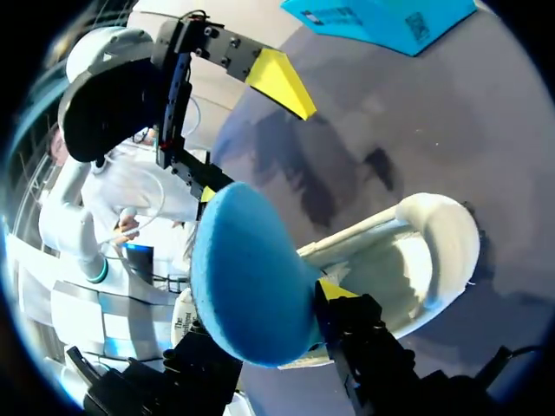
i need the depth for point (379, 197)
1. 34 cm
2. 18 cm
2. 18 cm

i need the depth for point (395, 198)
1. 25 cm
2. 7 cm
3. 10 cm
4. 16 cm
4. 16 cm

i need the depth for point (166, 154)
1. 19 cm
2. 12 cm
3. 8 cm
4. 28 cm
2. 12 cm

